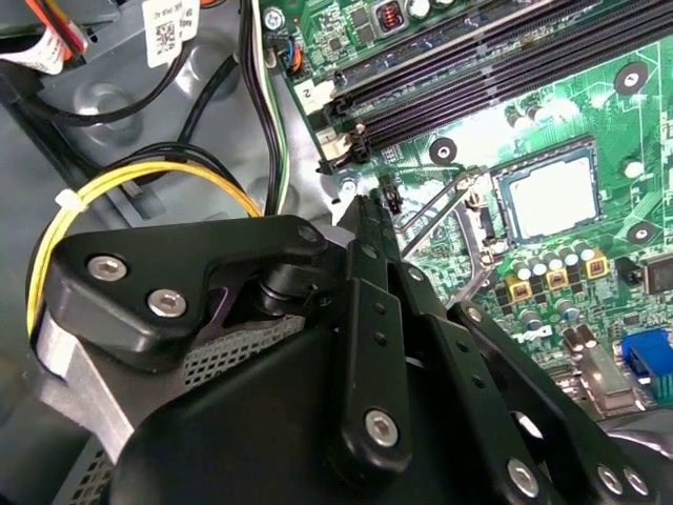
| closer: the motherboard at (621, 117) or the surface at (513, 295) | The motherboard at (621, 117). |
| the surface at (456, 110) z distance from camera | 166 mm. |
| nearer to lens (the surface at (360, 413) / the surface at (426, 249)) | The surface at (360, 413). |
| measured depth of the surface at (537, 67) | 157 mm. |
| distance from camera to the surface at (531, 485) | 65 mm. |
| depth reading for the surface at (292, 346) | 81 mm. |
